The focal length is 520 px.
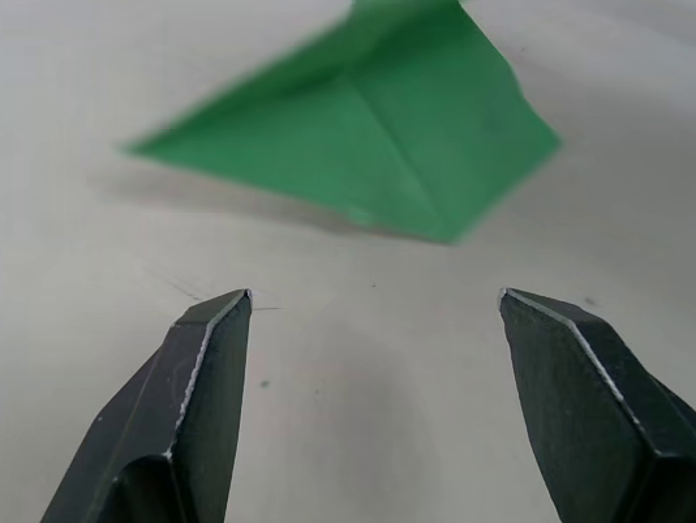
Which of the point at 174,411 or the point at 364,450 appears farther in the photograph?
the point at 364,450

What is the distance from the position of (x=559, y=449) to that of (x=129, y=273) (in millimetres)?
125

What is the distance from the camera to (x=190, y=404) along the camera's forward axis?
62 millimetres

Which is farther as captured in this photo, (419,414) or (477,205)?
(477,205)

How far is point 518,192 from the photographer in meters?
0.205

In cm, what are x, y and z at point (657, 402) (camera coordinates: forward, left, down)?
(6.3, -3.8, 1.7)

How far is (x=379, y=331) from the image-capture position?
15.3 cm

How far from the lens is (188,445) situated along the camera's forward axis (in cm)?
6.1

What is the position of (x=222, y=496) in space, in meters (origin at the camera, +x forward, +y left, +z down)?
(0.072, 0.018, 0.034)

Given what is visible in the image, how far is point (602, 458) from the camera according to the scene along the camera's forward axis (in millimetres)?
65

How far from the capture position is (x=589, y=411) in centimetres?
6.8

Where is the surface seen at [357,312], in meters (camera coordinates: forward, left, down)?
(0.156, -0.003, 0.015)

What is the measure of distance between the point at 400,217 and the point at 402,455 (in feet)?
0.270

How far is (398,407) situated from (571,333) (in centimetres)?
7.3

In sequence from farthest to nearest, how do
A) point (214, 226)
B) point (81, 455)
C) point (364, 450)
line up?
point (214, 226) > point (364, 450) > point (81, 455)

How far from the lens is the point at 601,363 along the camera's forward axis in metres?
0.068

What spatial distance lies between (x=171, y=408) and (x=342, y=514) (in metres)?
0.070

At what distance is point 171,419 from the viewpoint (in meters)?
0.060

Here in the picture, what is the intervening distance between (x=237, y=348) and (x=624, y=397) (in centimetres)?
5.7

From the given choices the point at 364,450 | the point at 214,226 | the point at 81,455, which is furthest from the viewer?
the point at 214,226

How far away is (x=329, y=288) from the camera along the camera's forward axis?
0.525 ft

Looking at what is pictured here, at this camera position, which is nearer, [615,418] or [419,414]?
[615,418]
